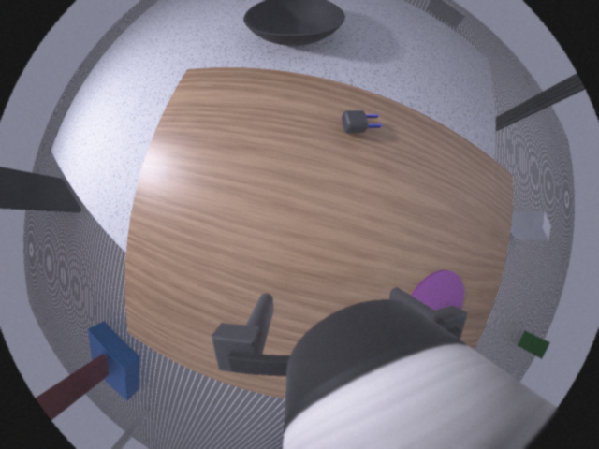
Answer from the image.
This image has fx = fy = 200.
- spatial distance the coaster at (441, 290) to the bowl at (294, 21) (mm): 446
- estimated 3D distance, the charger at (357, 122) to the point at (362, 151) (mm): 33
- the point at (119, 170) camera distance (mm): 197
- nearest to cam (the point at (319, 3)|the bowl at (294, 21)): point at (319, 3)
